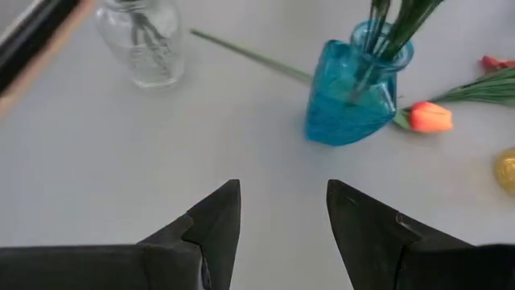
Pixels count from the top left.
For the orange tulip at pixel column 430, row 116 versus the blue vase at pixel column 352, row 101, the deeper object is the orange tulip.
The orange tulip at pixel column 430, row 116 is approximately 0.045 meters in width.
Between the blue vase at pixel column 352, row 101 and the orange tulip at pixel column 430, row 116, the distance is 0.143 meters.
